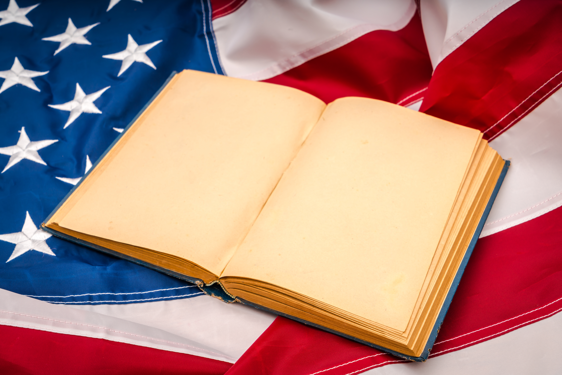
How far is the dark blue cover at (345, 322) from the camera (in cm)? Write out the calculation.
Edges: (244, 303), (509, 161)
Real size ≈ 21.3 cm
Size in pixels = √((509 − 244)² + (303 − 161)²) = 301 px
Focal length ≈ 920 px
Distance = focal length × real size / size in pixels = 920 × 21.3 / 301 = 65.1 cm
